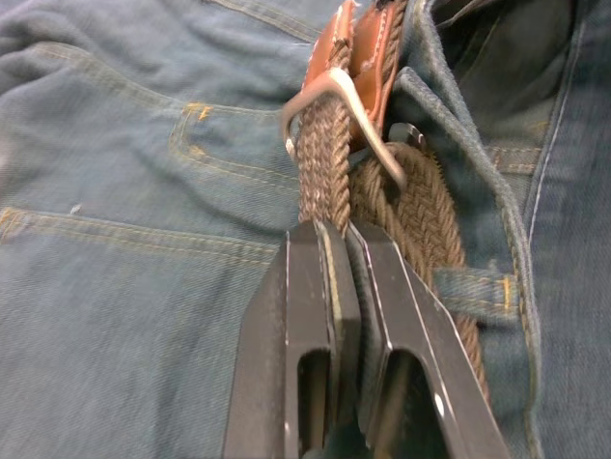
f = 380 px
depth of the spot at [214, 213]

around 7.4 in

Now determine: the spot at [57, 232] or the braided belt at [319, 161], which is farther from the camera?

the spot at [57, 232]

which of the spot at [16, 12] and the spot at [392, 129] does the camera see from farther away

the spot at [16, 12]

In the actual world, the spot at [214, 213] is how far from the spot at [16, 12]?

around 9.1 in

